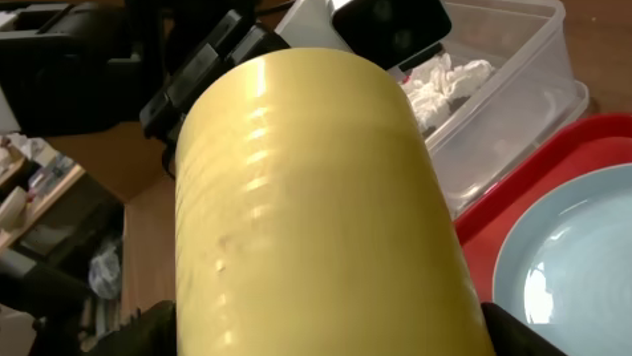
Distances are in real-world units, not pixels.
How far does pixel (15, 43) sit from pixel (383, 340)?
9.2 inches
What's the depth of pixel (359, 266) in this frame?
2.9 inches
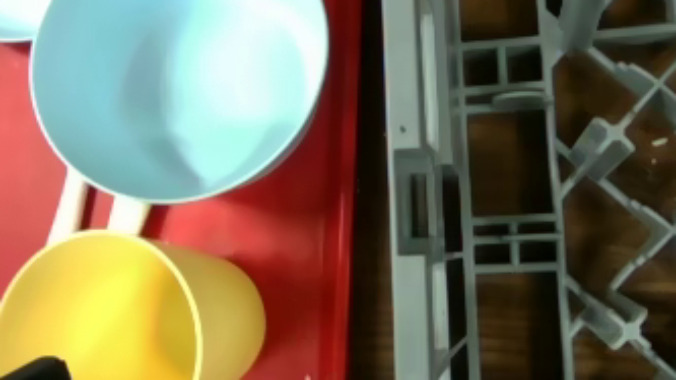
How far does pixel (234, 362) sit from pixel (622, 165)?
6.7 inches
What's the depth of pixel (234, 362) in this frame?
9.8 inches
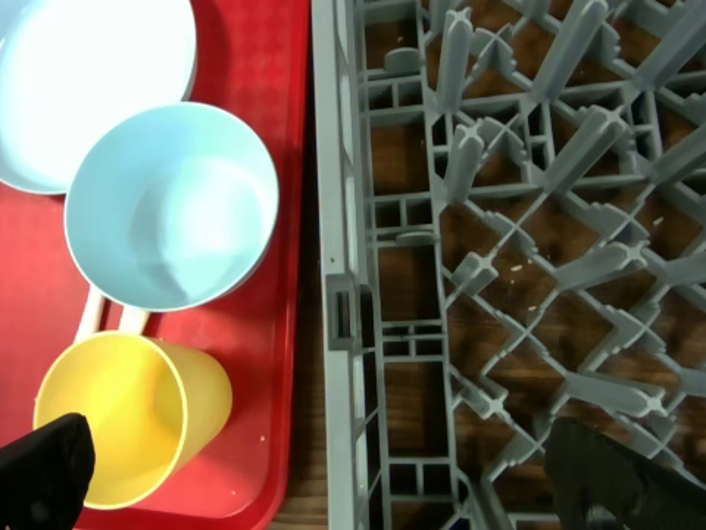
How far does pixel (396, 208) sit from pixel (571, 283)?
3.9 inches
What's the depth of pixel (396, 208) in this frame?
10.9 inches
